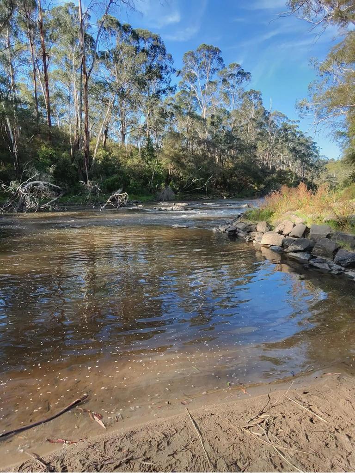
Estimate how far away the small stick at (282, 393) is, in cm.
251.2
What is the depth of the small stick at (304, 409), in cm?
228.9
